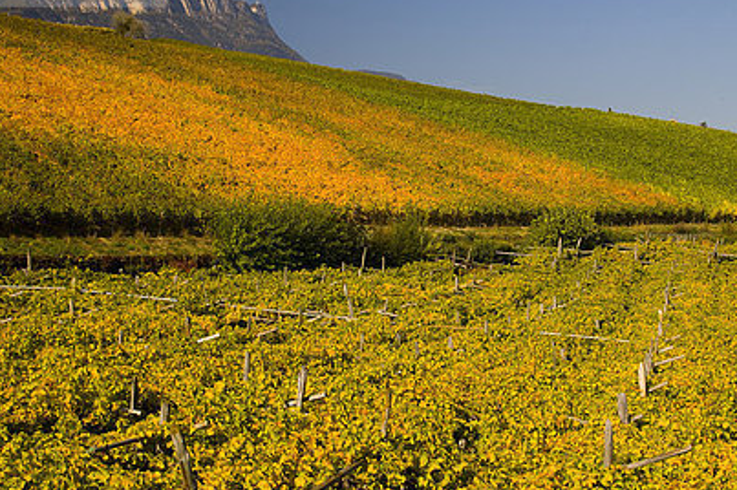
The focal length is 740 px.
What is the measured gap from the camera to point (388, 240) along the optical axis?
3641 centimetres

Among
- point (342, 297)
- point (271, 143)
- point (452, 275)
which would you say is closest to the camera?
point (342, 297)

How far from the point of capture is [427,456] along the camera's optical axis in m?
9.65

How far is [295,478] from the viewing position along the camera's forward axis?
8719mm

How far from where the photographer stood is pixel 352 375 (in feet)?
46.5

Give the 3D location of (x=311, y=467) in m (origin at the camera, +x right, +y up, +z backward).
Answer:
(-0.67, -2.68, -9.03)

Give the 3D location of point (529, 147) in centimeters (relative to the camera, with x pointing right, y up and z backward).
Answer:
(1574, 956, -7078)

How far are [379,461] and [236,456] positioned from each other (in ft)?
6.18

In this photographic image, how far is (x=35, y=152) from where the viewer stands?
138 ft

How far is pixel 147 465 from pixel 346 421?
284cm

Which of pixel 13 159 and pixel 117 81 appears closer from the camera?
pixel 13 159

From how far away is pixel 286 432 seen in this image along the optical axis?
1054 cm

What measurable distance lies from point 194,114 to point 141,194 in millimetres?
18628

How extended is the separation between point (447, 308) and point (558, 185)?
38.4 m

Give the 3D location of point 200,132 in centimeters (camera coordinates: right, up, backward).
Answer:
(-1160, 784, -5263)

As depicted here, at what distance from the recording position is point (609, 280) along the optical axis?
1165 inches

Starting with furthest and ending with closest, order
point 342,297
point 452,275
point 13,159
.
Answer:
point 13,159 > point 452,275 > point 342,297

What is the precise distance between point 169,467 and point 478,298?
17.0m

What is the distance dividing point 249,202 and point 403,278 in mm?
13140

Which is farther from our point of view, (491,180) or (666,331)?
(491,180)

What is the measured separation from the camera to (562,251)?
3691 cm

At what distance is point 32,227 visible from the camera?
34.1 metres

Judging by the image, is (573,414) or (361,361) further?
(361,361)
